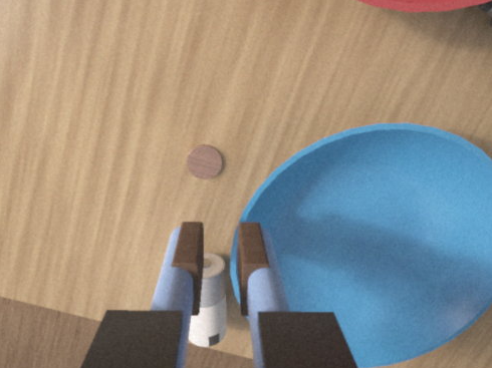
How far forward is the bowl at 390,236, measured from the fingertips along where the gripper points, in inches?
1.7 inches
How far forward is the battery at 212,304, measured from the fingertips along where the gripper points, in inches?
0.9 inches
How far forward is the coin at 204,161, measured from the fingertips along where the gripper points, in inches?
1.7 inches
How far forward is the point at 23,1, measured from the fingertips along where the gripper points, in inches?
1.7 inches
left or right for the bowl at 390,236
right
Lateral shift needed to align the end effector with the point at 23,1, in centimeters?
left: 9.9 centimeters
